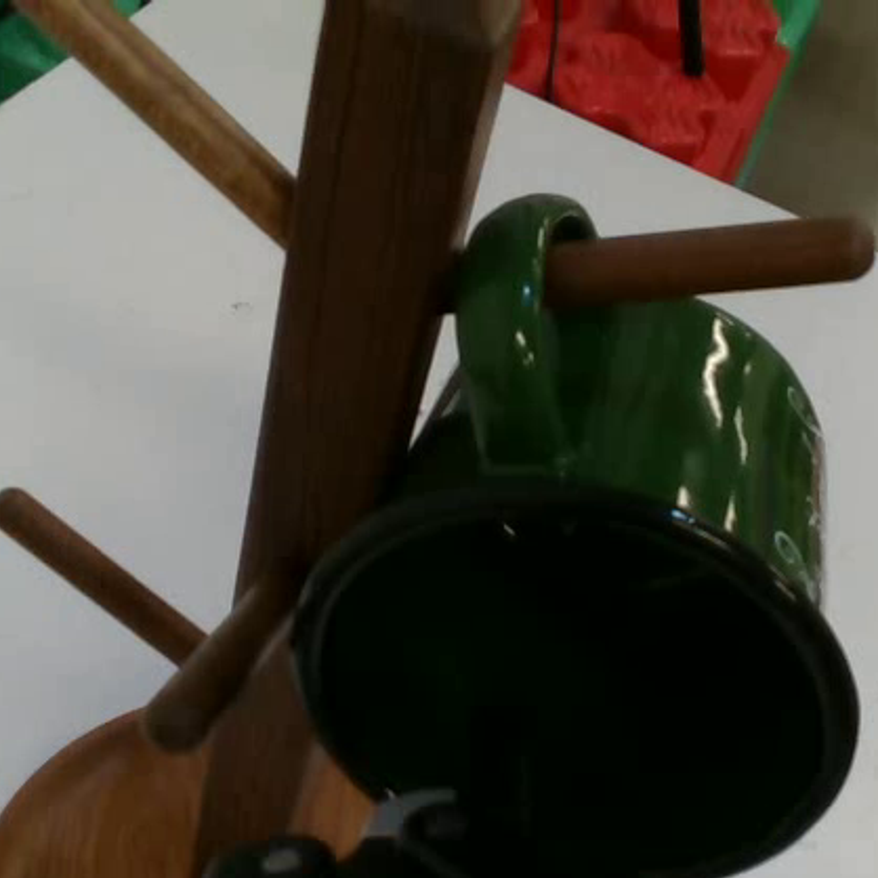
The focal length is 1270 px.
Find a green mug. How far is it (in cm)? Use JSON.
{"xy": [574, 635], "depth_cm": 23.3}
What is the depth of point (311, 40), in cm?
75.0
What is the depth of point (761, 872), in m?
0.46
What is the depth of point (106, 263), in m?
0.58
